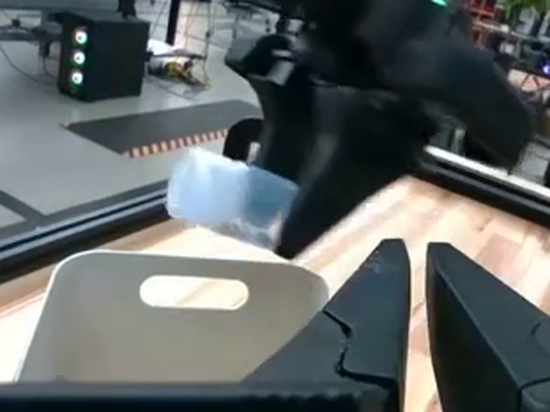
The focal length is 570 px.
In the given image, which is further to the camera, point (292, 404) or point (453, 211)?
point (453, 211)

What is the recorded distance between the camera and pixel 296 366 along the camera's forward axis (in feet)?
0.211

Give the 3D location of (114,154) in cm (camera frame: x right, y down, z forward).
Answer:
(-77.6, -25.9, 298.3)

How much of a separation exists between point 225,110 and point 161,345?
372.8 cm

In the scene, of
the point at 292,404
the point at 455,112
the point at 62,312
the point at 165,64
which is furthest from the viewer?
the point at 165,64

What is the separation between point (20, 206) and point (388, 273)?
2510 mm

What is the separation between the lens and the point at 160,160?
9.938 ft

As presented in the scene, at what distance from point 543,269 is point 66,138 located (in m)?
2.849

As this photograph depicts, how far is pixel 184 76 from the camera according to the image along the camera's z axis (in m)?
4.459

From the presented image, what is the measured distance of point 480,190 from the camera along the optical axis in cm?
73.3

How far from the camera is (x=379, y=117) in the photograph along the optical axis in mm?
234

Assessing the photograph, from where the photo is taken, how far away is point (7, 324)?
39.8 centimetres

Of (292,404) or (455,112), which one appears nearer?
(292,404)

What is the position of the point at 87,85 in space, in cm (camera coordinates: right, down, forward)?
(-110.3, -72.9, 362.3)

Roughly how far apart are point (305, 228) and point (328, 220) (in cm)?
1.1

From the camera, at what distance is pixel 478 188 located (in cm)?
73.4

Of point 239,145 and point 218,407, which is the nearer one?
point 218,407

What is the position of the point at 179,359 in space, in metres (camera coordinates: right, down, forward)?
(-0.052, 0.086, 0.342)

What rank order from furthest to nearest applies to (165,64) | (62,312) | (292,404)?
(165,64) → (62,312) → (292,404)

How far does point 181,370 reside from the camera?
0.343 metres

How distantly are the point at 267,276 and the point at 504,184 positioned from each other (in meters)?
0.540

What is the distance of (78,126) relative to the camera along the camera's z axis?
3248 millimetres
